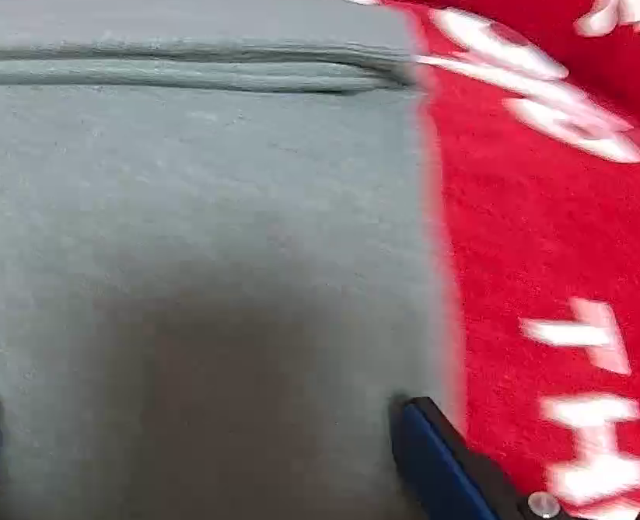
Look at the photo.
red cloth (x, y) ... (594, 243)
